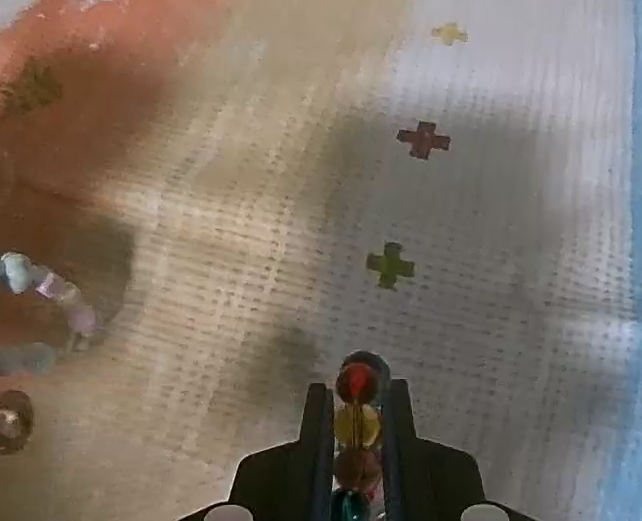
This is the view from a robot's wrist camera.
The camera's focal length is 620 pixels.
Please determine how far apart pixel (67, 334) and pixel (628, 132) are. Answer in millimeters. 231
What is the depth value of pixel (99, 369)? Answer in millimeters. 204
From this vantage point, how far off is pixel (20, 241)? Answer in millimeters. 230
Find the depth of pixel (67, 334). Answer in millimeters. 210
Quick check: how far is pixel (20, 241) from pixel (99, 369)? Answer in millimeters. 69
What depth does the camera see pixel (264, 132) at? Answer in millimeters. 239
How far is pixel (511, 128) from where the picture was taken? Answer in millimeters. 228
